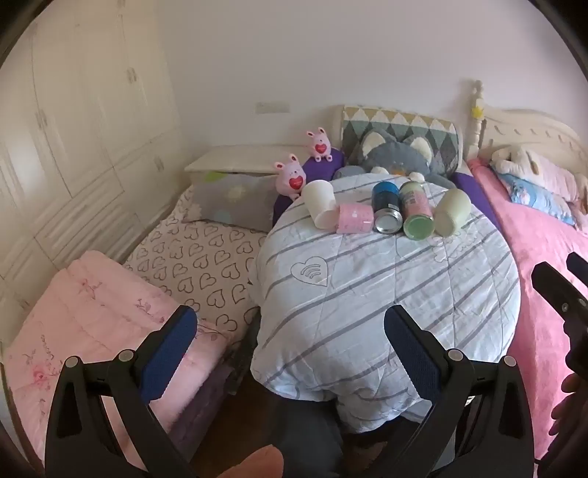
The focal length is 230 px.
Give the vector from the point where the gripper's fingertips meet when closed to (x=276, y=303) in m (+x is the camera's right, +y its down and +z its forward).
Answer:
(-0.021, 0.062, 0.224)

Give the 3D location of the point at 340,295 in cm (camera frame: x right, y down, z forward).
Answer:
(7.8, 8.1, 33.5)

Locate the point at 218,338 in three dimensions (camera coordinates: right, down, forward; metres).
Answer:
(-0.214, 0.288, 0.615)

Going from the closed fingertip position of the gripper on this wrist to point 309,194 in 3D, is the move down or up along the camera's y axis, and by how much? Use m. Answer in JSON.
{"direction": "up", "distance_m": 0.132}

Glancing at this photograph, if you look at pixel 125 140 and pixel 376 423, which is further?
pixel 125 140

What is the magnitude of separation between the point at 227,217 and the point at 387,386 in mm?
1106

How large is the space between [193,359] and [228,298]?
34.4 centimetres

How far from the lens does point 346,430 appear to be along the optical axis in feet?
1.19

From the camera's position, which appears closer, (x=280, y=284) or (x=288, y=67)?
(x=280, y=284)

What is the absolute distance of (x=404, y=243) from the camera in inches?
15.73

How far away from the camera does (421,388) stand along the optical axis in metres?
0.06

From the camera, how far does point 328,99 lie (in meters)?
1.17

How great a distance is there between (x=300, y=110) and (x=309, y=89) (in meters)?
0.17

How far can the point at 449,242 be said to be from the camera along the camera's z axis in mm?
382

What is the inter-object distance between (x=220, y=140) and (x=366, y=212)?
167.7 cm

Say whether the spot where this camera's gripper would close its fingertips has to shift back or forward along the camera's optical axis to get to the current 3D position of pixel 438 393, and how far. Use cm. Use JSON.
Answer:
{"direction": "back", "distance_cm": 7.9}

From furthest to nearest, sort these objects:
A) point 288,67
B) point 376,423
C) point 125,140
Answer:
1. point 125,140
2. point 288,67
3. point 376,423

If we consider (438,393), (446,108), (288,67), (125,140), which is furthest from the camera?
(125,140)

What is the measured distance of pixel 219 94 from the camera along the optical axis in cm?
139.3

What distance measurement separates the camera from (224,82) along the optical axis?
1.32 metres

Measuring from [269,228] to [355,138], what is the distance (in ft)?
2.17

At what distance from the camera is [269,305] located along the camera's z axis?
0.37 m

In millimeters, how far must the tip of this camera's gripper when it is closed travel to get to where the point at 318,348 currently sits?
198

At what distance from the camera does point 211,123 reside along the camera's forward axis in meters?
1.60

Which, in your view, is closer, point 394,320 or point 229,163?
point 394,320

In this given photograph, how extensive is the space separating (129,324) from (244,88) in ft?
5.10

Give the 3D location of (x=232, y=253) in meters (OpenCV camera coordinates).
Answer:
(-0.264, 0.050, 1.040)
